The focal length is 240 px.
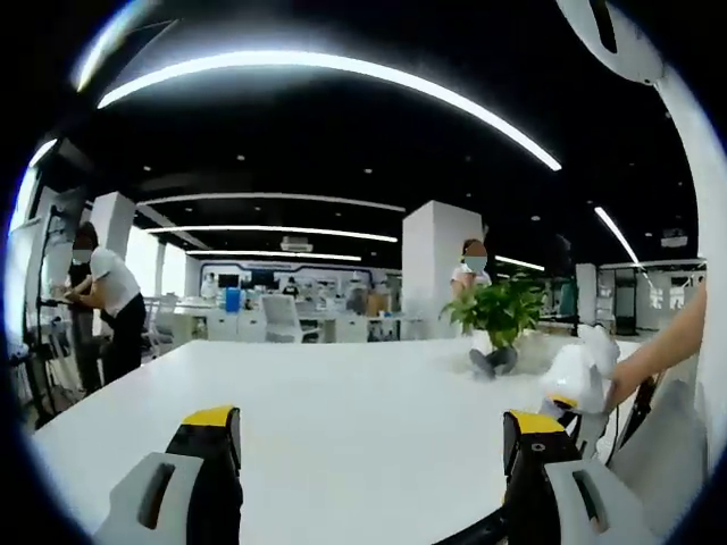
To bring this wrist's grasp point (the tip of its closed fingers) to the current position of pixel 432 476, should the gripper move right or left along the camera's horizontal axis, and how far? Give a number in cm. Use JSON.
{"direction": "right", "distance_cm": 7.8}

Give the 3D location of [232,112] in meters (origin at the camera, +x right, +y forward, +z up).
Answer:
(-1.295, 1.409, 1.621)

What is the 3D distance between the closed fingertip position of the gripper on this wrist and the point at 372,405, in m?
0.407

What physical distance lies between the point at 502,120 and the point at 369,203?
7.814 feet

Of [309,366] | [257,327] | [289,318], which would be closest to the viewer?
[309,366]

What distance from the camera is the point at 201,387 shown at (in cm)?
44.3

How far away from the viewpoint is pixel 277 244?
179.71 inches

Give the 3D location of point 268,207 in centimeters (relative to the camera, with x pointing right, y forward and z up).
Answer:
(-182.1, 360.9, 145.2)

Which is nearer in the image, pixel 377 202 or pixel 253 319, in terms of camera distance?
pixel 253 319

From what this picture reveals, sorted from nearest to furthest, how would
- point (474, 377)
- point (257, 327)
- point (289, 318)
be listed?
point (474, 377), point (289, 318), point (257, 327)

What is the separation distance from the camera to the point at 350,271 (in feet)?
15.797

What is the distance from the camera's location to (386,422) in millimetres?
406

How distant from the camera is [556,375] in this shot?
0.158m

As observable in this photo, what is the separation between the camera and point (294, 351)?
0.952 metres

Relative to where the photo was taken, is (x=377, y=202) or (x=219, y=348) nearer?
(x=219, y=348)

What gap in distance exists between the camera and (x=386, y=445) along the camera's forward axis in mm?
327

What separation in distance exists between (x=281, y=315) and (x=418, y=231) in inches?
97.05

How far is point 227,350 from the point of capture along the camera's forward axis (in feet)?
2.771

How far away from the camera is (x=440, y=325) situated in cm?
306.5

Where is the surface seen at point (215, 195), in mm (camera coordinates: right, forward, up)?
(-2352, 2730, 1418)

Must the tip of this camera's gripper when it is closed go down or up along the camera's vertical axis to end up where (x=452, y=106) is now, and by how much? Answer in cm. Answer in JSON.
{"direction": "up", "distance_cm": 167.5}

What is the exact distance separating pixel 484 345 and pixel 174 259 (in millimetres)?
5418

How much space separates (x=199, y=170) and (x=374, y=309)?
3.088m

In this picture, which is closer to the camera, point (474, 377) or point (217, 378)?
point (217, 378)

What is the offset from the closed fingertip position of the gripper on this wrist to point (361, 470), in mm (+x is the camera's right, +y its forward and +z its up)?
(-16, 137, -192)

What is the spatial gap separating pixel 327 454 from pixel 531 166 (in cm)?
313.8

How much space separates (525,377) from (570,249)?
142.8 centimetres
